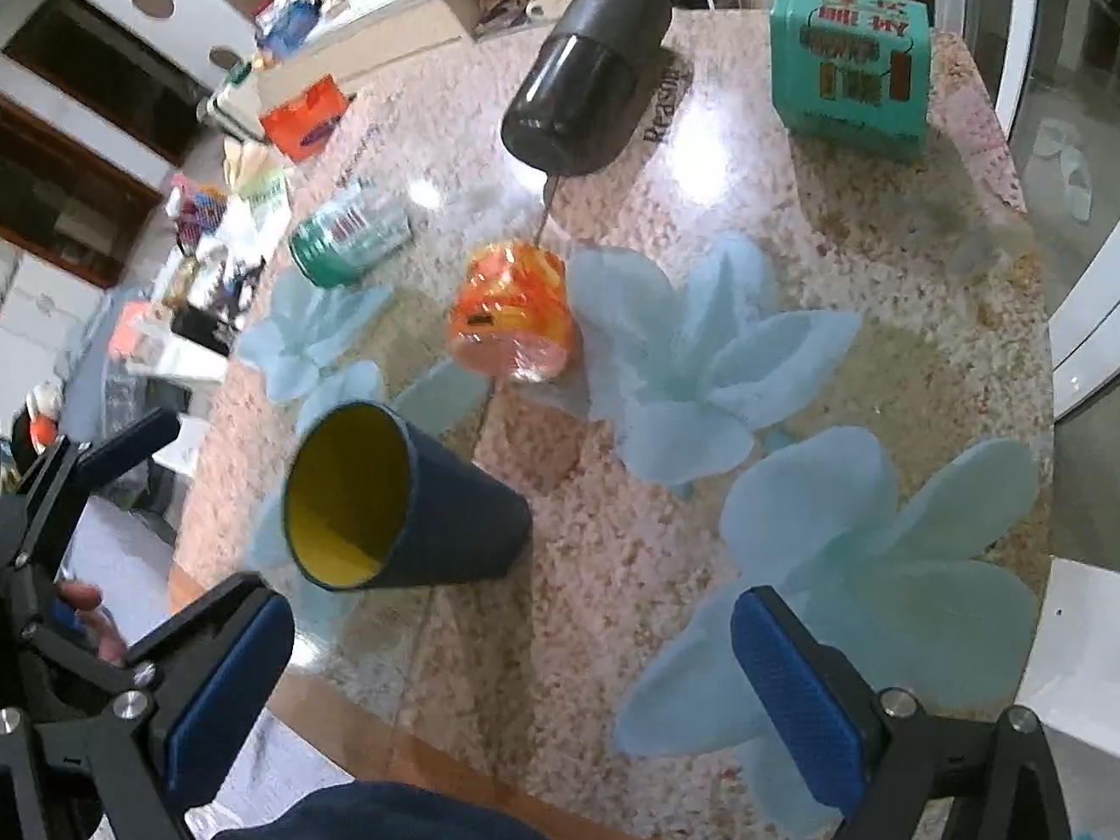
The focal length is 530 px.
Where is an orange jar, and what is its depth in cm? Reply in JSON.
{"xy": [513, 328], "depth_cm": 24.8}
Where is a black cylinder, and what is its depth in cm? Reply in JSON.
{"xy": [570, 120], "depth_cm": 28.0}
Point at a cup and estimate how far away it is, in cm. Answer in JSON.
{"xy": [380, 506], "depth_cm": 25.0}
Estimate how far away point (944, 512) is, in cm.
18.7
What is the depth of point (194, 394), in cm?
172.4
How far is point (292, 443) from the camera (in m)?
0.395
